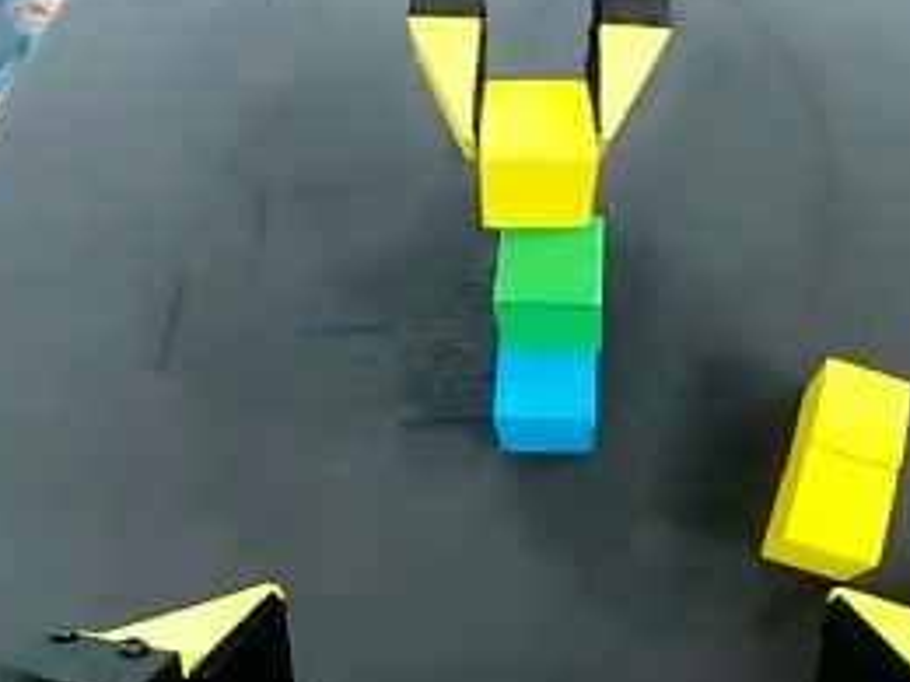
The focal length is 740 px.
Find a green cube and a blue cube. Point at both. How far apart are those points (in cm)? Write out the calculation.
Green cube: pixel (554, 264), depth ≈ 20.6 cm
Blue cube: pixel (544, 386), depth ≈ 21.9 cm
Gap across the image ≈ 3.5 cm
Depth gap = 21.9 − 20.6 = 1.3 cm
Distance = √(gap across the image² + depth gap²) = √(3.5² + 1.3²) = 3.7 cm
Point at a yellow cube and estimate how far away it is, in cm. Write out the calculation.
Position in the image: (537, 124)
Edges: (481, 155), (596, 155)
Size in pixels = 596 − 481 = 115 px
Physical size ≈ 3.0 cm
Depth = focal length × physical size / size in pixels = 740 × 3.0 / 115 = 19.3 cm
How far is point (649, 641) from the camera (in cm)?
21.1
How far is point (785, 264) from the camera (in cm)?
27.5
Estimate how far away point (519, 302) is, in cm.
20.2
